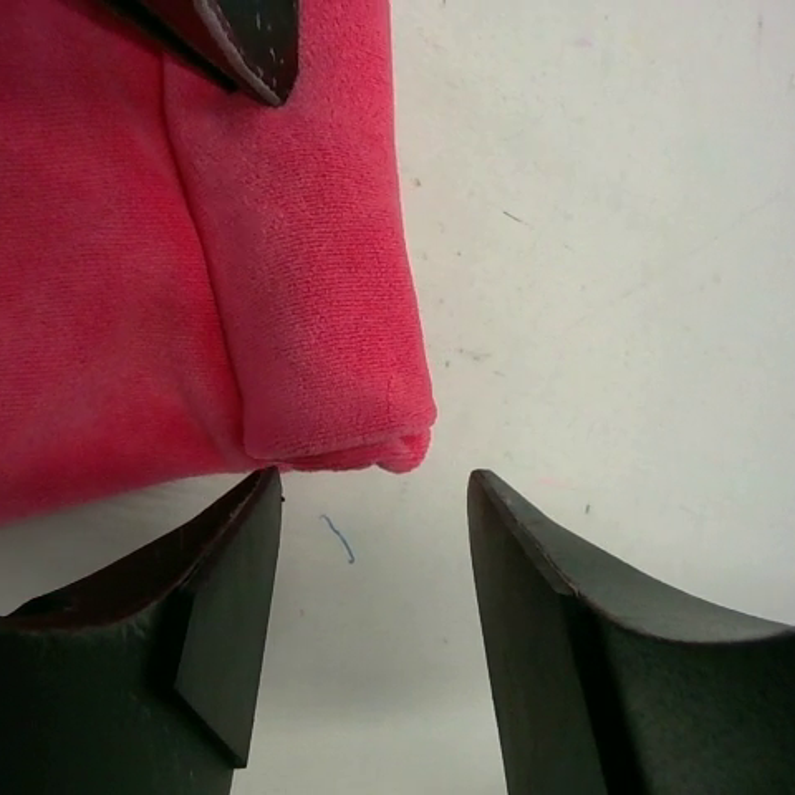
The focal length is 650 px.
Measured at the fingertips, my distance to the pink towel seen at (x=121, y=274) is 0.084 m.
